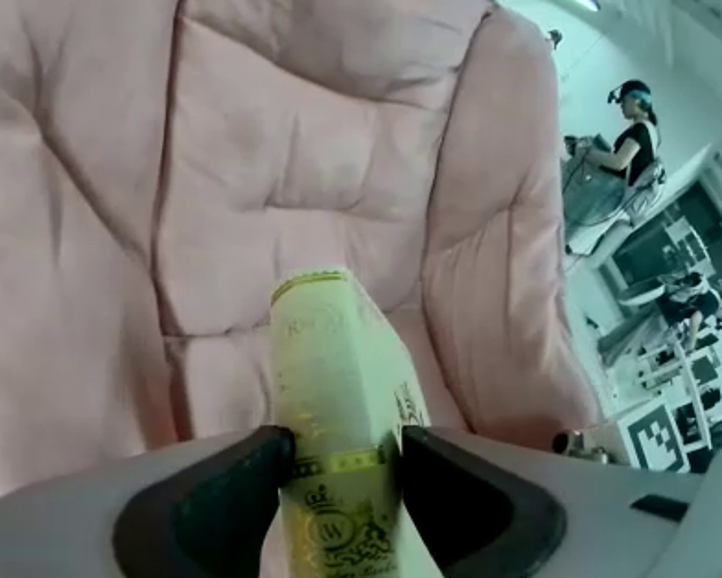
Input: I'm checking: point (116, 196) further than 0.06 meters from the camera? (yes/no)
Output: Yes
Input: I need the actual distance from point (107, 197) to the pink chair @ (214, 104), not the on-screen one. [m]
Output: 0.124 meters
